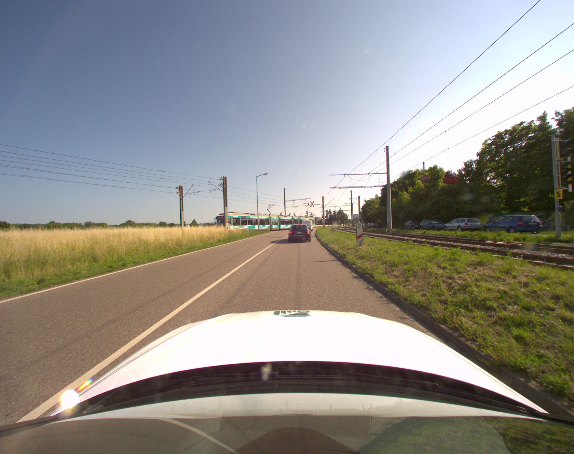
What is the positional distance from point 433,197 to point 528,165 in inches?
427

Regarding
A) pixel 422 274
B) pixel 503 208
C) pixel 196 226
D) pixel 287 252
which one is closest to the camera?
pixel 422 274

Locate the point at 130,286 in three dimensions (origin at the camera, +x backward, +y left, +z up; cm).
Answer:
(-564, 393, -148)

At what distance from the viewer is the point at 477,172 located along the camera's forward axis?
31148mm

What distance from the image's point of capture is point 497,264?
4.27 m

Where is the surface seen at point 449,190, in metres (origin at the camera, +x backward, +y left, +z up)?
(-32.70, -23.86, 5.34)

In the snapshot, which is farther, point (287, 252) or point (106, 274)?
point (287, 252)

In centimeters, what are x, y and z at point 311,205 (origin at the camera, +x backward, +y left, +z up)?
(-4839, -533, 460)

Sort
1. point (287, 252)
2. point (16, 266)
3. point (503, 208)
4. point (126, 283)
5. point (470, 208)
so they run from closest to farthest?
point (126, 283) < point (16, 266) < point (287, 252) < point (470, 208) < point (503, 208)

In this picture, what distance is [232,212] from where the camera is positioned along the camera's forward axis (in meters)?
37.6

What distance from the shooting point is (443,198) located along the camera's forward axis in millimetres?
30255

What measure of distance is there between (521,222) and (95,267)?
85.1 ft

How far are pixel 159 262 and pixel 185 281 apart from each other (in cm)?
405

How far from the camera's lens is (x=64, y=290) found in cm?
548

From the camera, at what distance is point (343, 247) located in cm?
1080

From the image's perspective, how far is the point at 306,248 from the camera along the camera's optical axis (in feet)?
43.6

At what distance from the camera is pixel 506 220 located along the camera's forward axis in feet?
59.0

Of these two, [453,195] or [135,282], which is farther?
[453,195]

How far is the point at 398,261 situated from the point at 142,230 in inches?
691

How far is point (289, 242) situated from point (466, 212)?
25.0 m

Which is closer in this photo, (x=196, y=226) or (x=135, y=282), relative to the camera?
(x=135, y=282)

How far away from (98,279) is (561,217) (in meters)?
44.1

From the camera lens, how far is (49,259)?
24.5ft
